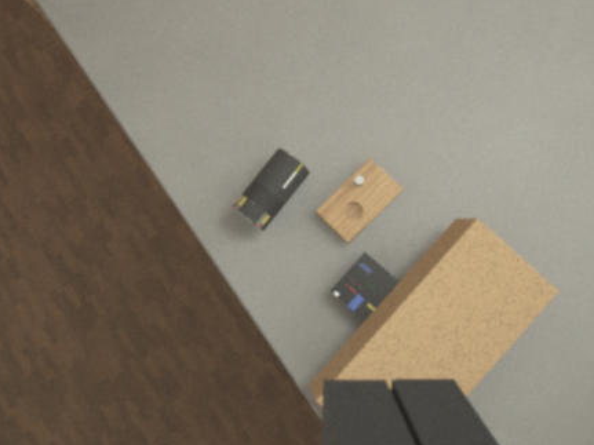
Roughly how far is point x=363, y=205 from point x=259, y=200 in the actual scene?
~3.3 inches
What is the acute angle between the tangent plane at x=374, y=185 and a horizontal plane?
~0°
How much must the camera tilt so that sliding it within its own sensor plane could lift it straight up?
~80°
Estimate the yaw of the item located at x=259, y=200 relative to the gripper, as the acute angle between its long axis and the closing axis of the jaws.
~51°
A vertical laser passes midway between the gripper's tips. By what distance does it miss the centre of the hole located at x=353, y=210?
~3.8 inches
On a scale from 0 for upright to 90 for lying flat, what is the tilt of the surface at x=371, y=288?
~90°
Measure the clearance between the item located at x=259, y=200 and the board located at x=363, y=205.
~0.9 inches
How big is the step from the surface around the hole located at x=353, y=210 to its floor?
~0.2 inches
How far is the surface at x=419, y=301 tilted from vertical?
~76°
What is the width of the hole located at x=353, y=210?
~0.6 inches
